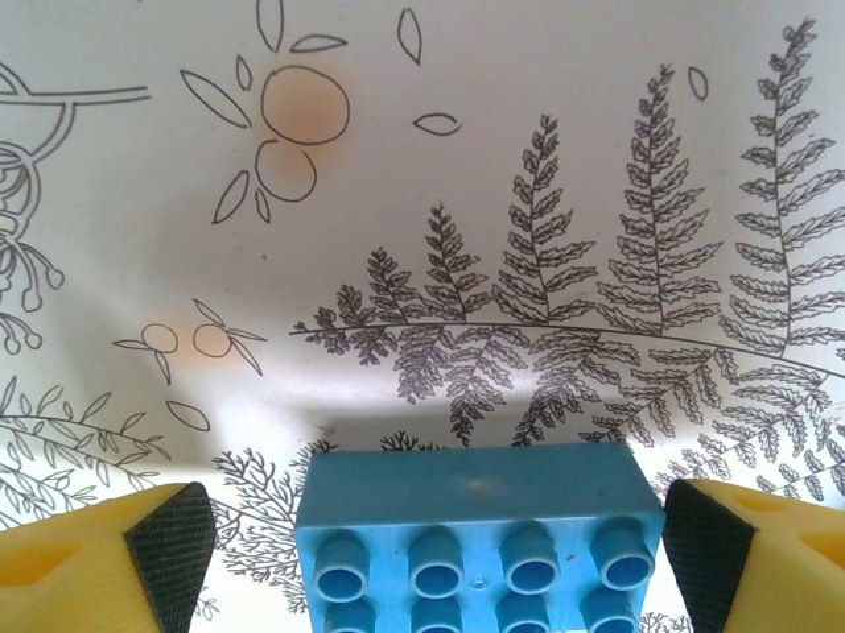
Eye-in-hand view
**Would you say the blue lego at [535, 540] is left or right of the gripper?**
right

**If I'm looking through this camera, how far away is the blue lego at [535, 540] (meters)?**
about 0.087 m

